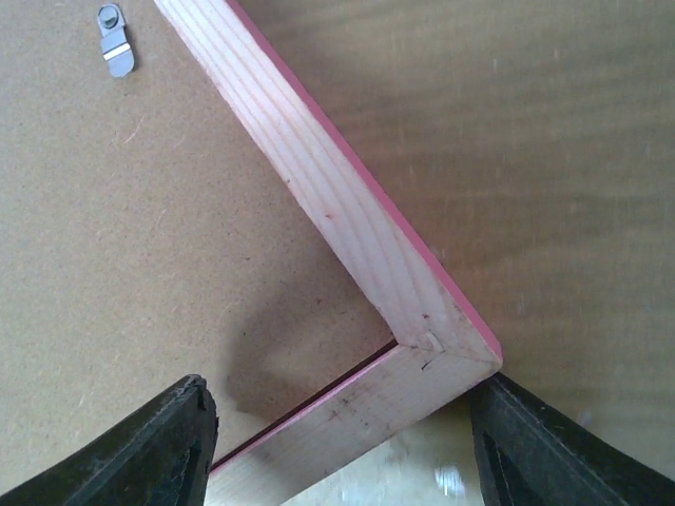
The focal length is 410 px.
the small metal clip at (116,47) lateral side - left
